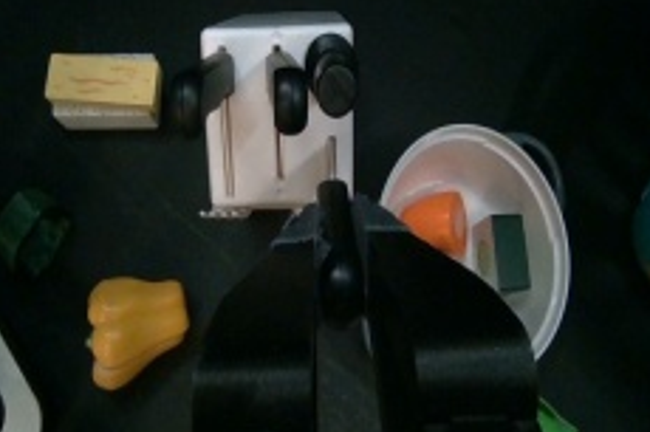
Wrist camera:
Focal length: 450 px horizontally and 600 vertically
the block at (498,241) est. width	3.3 centimetres
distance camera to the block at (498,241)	29.0 centimetres
